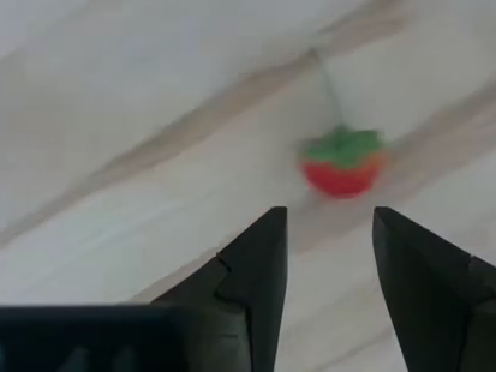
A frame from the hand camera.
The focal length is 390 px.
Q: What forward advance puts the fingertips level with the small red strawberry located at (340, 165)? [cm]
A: 3.2 cm or so.
